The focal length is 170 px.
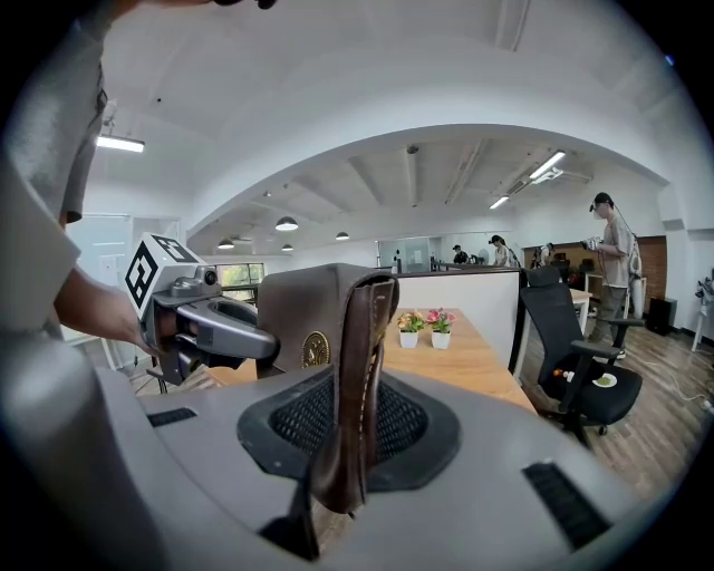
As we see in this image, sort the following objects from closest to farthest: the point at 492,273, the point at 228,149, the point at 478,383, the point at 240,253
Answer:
the point at 478,383 < the point at 492,273 < the point at 228,149 < the point at 240,253

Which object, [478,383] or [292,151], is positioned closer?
[478,383]

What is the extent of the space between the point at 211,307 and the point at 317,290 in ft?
0.436

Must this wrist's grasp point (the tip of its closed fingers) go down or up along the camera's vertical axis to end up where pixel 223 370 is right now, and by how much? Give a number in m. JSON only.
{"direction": "down", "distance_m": 0.278}

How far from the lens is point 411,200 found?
18.798 feet

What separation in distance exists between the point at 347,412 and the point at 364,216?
7.082 metres

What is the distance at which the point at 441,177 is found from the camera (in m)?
4.377

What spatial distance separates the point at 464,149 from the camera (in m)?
2.891

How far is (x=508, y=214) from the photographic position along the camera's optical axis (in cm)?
500.7

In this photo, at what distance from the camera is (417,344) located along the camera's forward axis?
0.666 m

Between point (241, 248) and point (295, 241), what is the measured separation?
2.291 metres

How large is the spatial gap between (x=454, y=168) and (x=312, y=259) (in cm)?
632.5

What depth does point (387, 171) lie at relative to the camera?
4.094 metres

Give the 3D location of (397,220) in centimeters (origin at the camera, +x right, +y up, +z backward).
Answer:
(153.1, 245.3, -633.5)

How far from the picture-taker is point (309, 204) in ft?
16.853

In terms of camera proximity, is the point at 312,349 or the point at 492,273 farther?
the point at 492,273

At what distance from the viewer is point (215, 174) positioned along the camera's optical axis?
201.0 centimetres

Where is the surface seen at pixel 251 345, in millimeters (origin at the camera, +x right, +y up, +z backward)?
(-98, -57, -133)

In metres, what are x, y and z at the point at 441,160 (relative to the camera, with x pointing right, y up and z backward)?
(2.093, 3.116, -3.482)

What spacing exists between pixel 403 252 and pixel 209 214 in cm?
630.0

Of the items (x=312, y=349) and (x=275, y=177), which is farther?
(x=275, y=177)

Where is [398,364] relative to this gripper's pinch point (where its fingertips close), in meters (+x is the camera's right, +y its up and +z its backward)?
(0.145, -0.229, -0.433)

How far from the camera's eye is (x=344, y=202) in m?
5.625

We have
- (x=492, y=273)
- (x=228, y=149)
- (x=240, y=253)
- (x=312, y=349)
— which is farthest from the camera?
(x=240, y=253)

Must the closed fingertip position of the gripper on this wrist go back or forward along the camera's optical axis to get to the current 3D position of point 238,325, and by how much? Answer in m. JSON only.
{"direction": "forward", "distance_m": 0.029}

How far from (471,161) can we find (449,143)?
838 millimetres

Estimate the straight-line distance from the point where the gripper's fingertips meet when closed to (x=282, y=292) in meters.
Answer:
0.083
